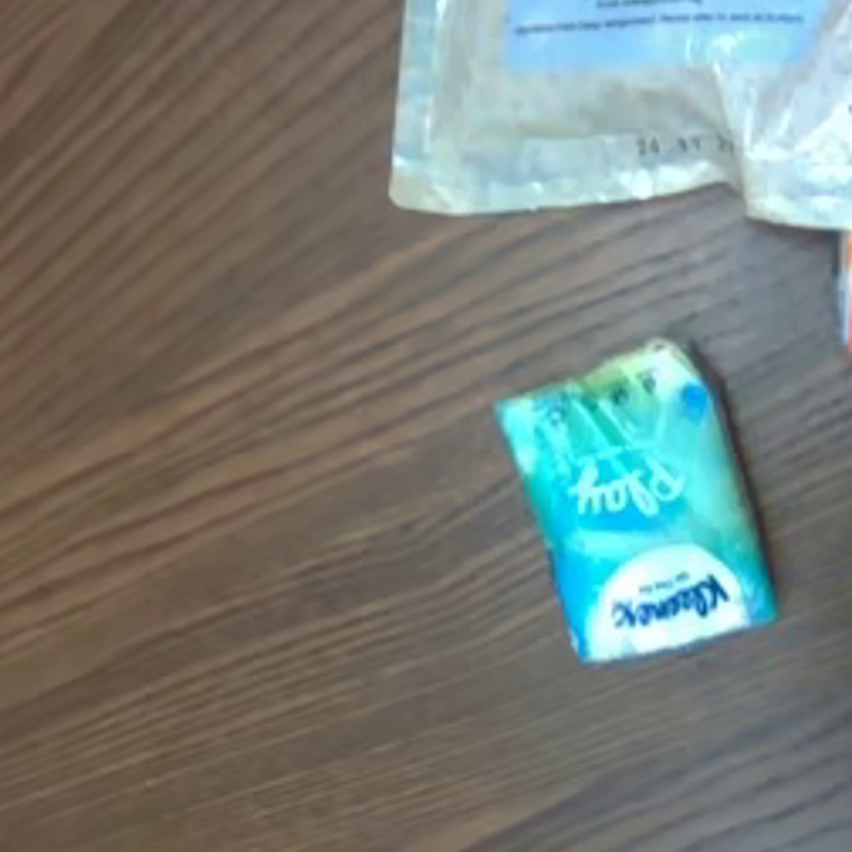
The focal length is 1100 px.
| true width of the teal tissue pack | 50 millimeters. |
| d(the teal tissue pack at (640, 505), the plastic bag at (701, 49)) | 107 millimeters. |
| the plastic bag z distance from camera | 251 millimeters. |
